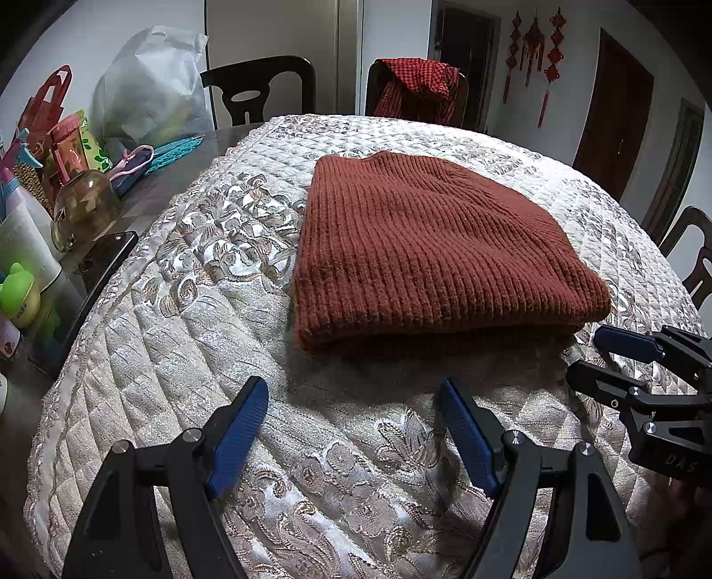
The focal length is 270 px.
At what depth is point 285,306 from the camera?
0.152 meters

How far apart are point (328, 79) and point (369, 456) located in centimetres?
113.9

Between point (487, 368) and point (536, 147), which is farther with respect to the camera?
point (536, 147)

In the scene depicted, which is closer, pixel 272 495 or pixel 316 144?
pixel 272 495

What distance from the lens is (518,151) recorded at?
45.7 cm

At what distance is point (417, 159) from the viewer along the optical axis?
0.224 m

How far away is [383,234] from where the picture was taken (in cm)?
12.9

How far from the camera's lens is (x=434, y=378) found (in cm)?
12.6

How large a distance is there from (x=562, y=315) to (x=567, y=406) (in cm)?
5.4

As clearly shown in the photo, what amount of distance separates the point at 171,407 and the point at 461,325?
143mm

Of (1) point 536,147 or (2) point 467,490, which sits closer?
(2) point 467,490

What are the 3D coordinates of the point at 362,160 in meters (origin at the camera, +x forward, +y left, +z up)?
(0.230, -0.010, 0.136)

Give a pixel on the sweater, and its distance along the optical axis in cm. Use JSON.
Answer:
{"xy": [436, 249], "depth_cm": 12.3}

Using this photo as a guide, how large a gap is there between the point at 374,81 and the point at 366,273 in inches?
43.40

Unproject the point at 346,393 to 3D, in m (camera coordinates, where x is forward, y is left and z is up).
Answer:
(0.120, 0.002, -0.040)

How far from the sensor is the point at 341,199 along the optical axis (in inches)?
6.03

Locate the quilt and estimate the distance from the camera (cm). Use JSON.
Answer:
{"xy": [177, 338], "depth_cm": 13.5}

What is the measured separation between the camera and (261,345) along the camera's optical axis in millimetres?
135

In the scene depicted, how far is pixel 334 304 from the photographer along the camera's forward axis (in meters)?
0.108
